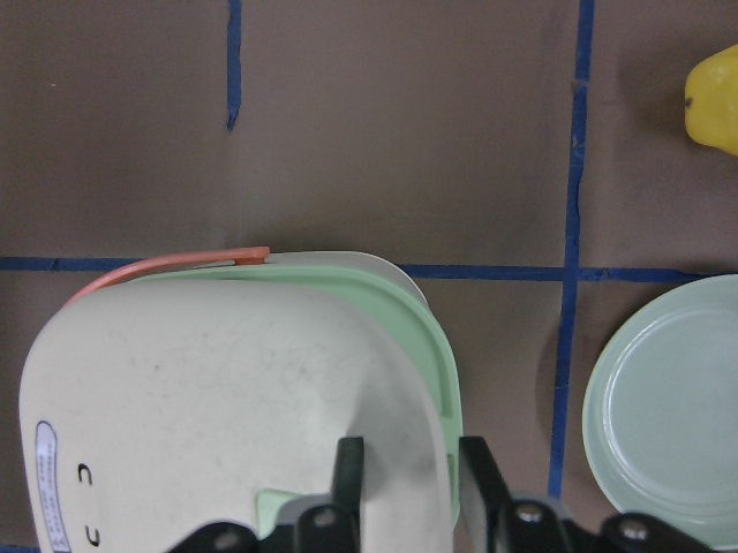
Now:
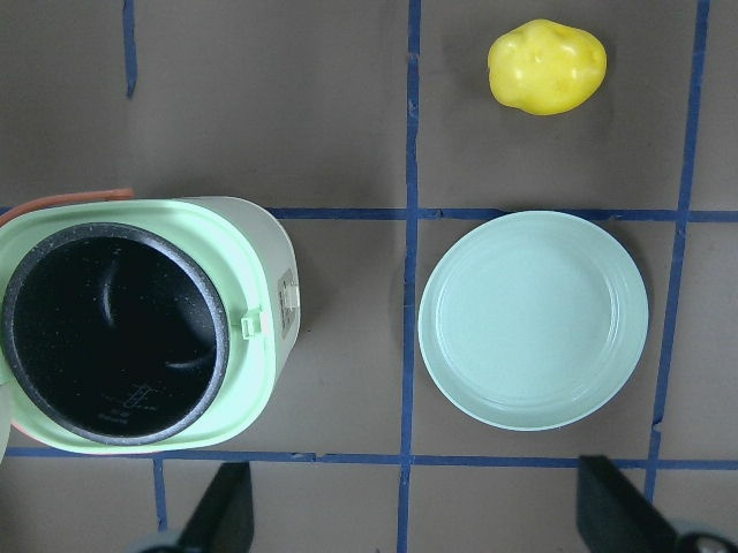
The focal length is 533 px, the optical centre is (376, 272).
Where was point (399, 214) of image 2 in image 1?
[554, 274]
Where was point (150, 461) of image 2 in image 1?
out of view
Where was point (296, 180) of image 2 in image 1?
[429, 231]
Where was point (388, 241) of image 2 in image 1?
[539, 307]
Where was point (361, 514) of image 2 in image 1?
out of view
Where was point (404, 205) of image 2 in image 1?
[561, 263]
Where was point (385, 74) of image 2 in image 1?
[545, 105]
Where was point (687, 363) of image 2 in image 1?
out of view
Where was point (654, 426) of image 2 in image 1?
out of view
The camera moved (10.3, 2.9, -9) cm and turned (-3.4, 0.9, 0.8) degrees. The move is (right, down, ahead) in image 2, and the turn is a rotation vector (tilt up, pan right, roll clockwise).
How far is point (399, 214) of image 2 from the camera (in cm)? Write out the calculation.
Match in image 1: (554, 274)
Lens distortion: small
With the camera's turn undone = (554, 274) rotated by (3.4, -0.9, -0.8) degrees = (545, 240)
Shift in x = 545 − 399 = 146 px
Pixels from centre = 545 − 376 = 169 px
Depth = (focal length × move right − pixels from centre × move ahead) ÷ shift = (533 × 10.3 − 169 × (-9)) ÷ 146 = (5489.9 − (-1521)) ÷ 146 = 7010.9 ÷ 146 = 48.0 cm
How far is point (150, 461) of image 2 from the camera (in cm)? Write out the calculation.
Match in image 1: out of view, so can't triangulate
Depth ≈ 53.3 cm
